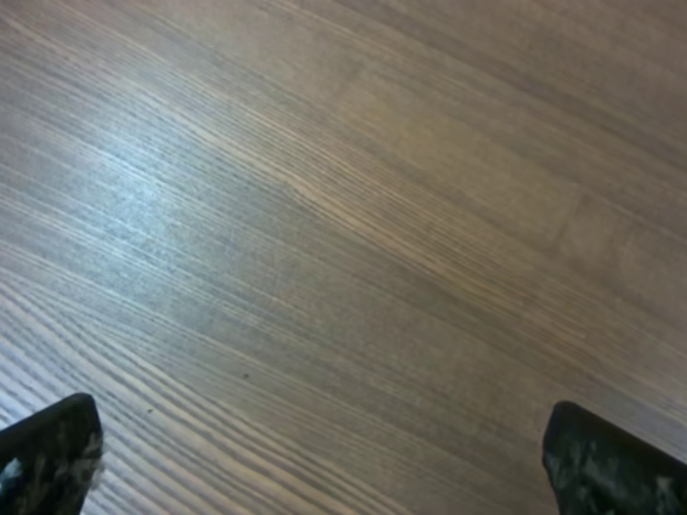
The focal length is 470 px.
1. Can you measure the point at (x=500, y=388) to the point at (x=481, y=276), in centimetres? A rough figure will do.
7 centimetres.
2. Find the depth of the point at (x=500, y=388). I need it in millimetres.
274 millimetres.
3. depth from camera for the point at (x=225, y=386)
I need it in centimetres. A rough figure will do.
25 centimetres.
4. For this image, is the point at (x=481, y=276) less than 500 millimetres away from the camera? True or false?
True.
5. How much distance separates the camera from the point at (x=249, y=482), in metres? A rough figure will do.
0.25 metres.
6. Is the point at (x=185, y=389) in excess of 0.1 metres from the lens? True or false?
True.
